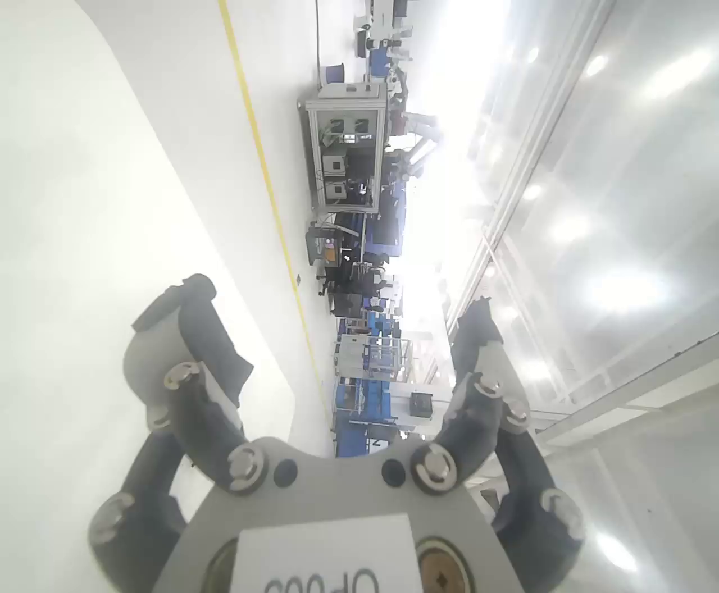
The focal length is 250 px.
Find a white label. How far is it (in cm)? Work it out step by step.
Location: (368, 555)
Opposite edges: (236, 553), (415, 553)
Span in the image = 415 - 236 = 179 px
Real span ≈ 3.4 cm
Depth = focal length × real span / span in the image = 250 × 3.4 / 179 = 4.7 cm
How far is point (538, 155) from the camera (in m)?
4.88
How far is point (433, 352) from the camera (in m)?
7.08
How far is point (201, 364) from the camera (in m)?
0.08
